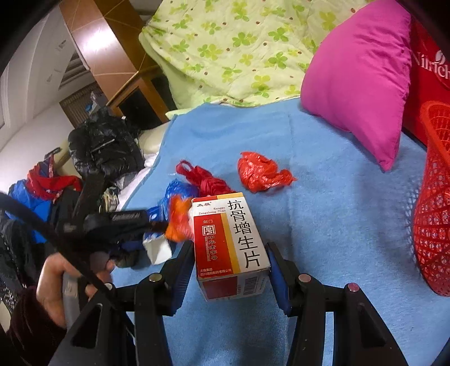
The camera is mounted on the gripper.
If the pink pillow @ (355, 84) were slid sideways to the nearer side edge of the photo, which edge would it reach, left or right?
right
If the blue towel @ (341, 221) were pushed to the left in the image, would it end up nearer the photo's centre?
yes
